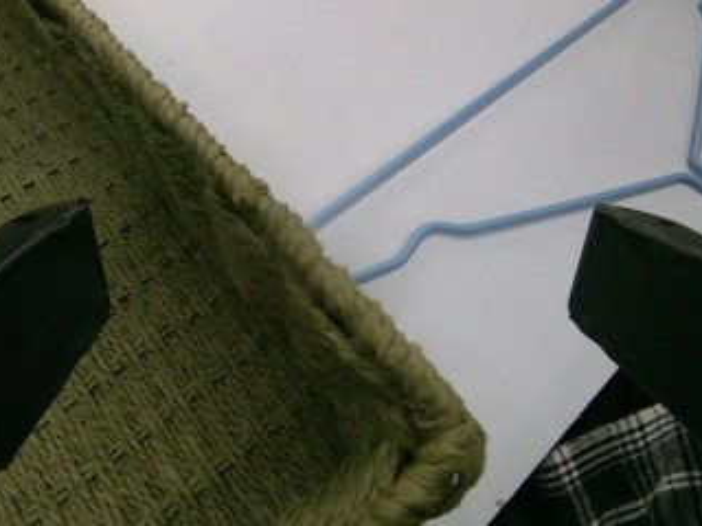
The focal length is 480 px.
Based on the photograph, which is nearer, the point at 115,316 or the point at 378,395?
the point at 378,395

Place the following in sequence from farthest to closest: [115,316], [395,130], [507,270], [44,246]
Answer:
[395,130] → [507,270] → [115,316] → [44,246]

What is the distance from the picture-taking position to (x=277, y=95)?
0.837ft

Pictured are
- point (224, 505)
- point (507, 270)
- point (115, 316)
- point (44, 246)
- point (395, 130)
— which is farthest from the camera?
point (395, 130)

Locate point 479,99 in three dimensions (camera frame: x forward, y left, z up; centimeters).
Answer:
(27.2, -7.1, 9.1)

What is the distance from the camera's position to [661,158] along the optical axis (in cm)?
26.8

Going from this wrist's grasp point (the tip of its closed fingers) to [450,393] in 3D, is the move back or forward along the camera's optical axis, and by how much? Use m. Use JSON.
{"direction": "back", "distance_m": 0.038}

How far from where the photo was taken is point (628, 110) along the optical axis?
11.09 inches

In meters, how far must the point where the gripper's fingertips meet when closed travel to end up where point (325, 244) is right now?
0.111

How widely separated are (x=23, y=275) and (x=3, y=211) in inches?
7.07

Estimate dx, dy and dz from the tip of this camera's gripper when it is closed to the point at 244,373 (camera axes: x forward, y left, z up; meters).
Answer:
(0.078, 0.038, -0.048)

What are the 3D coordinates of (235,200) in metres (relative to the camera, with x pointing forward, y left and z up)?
(0.083, 0.020, 0.011)

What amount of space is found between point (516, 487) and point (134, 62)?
0.188m

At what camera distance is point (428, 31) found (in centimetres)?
29.2

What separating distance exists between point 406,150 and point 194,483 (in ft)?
0.597

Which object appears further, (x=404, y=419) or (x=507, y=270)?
(x=507, y=270)

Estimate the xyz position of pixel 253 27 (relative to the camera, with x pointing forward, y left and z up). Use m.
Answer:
(0.277, 0.058, 0.140)

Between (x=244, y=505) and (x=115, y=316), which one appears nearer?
(x=244, y=505)

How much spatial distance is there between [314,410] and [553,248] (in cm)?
13.7

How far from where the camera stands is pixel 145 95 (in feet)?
0.301

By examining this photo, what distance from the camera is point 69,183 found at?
0.698 feet

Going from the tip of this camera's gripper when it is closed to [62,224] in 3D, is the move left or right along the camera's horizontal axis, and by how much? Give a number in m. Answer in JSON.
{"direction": "left", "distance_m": 0.041}

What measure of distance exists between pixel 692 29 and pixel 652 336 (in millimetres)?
337

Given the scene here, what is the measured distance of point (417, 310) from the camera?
21.1 cm

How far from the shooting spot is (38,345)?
66 mm

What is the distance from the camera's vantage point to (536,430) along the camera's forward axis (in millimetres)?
195

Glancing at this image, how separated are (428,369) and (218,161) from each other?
52 mm
